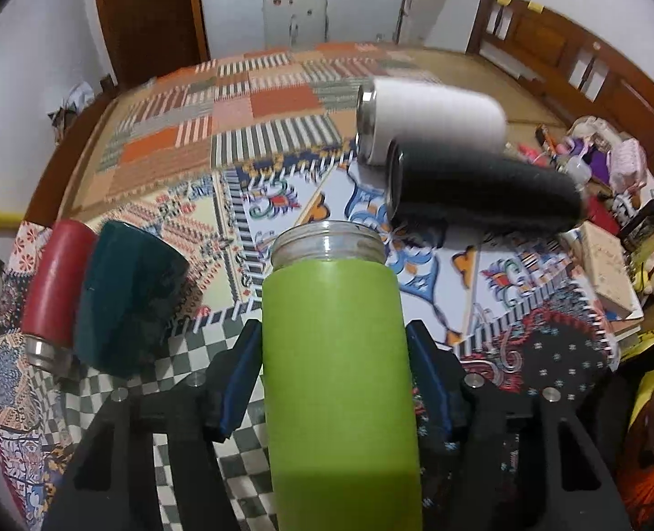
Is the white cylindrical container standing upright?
No, it is lying on its side.
Is the black cup located at (486, 189) at less than 78 millimeters from the camera? (Y/N)
N
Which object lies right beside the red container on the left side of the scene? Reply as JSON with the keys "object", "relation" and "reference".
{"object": "dark teal cup", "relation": "next to", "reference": "red container"}
Depth comparison between the surface at (418, 272) and the green cup located at (341, 370): which is farther?
the surface at (418, 272)
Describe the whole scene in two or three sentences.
Several cylindrical containers in different colours rest on a bed with a colourful patchwork-style cover and a wooden headboard. A lime-green one is front and centre between two black gripper fingers, while the others lie farther back to the left and right. A jumble of small items is piled along the right side.
